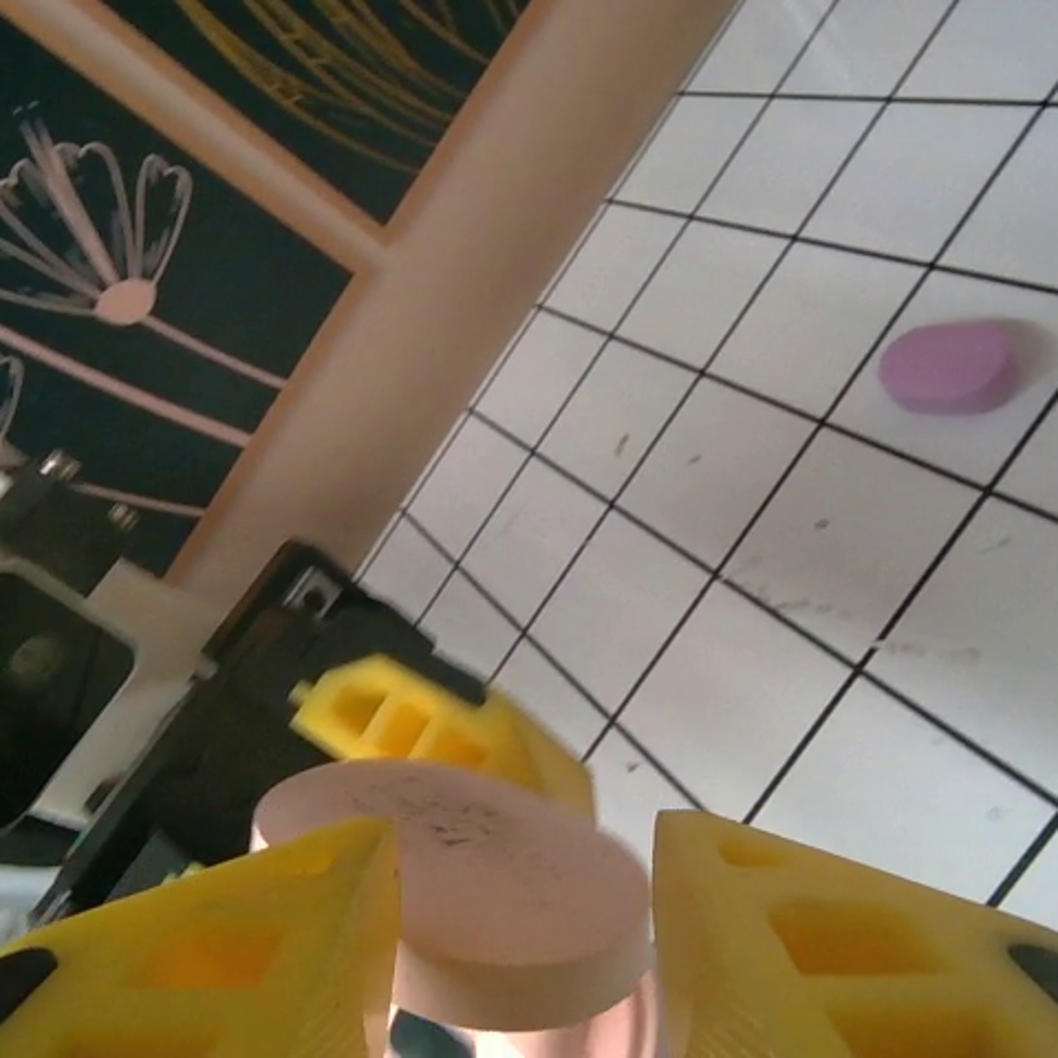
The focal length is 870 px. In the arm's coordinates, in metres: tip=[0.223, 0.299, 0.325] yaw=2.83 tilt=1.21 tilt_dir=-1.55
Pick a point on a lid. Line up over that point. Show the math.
Lid: pixel (466, 871)
Going straight down, the gripper lands at: (582, 877)
Error right in the image ≈ -0.012 m
Error up in the image ≈ 0.002 m
Image right, in the arm's axes = (cos(yaw), sin(yaw)) = (cos(2.83), sin(2.83)) = (-0.952, 0.307)
Image up, in the arm's axes = (-sin(yaw), cos(yaw)) = (-0.307, -0.952)
Move = error right × image right + error up × image up = -0.012 × (-0.952, 0.307) + 0.002 × (-0.307, -0.952) = (0.011, -0.006) m
Target = tip + move = (0.223, 0.299) + (0.011, -0.006) = (0.234, 0.293) m
Length of the move = √(0.011² + (-0.006)²) = 0.013 m
Already lined up (within 0.02 m)? 0.013 < 0.02, so yes
